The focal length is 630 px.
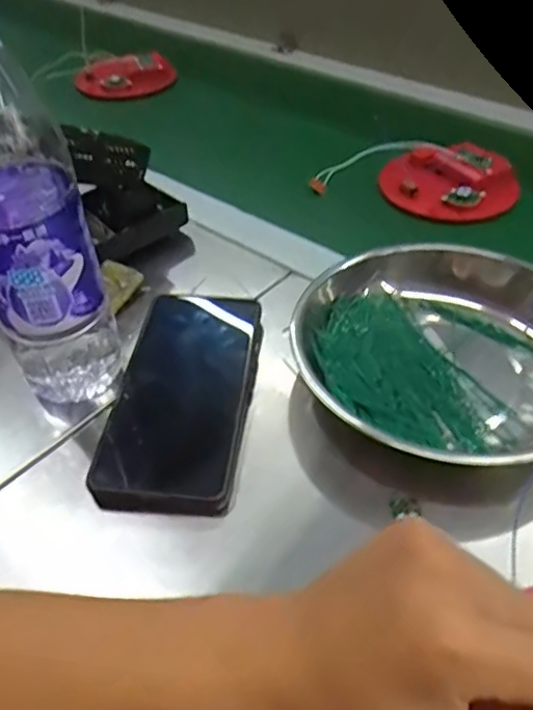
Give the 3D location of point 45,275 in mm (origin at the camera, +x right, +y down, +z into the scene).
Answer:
(-114, -41, 324)

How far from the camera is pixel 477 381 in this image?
0.40 metres

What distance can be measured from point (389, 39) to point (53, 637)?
3.896 ft

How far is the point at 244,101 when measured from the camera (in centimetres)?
83.6

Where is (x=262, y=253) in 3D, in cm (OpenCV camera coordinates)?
(-0.4, -9.6, 59.4)

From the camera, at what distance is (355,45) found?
1.17m

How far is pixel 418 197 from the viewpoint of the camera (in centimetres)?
57.1

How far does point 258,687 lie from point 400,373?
0.705ft

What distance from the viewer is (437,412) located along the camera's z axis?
14.85 inches

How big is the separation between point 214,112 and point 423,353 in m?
0.57

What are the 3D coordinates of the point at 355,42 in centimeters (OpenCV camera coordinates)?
(16.6, -58.0, 116.5)

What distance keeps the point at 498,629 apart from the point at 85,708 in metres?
0.16

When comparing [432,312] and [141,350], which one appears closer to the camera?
[141,350]

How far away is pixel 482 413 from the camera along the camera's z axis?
1.243 feet

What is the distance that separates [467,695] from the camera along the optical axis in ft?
0.65

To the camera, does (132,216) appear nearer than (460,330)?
No

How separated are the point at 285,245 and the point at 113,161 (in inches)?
7.26

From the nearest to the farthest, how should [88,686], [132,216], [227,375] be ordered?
[88,686], [227,375], [132,216]

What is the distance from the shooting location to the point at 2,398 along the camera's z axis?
607 mm

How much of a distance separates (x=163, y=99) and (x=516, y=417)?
26.02 inches

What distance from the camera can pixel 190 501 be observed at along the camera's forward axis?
0.33m

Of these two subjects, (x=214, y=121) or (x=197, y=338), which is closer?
(x=197, y=338)

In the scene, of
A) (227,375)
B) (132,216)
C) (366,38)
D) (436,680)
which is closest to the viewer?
(436,680)
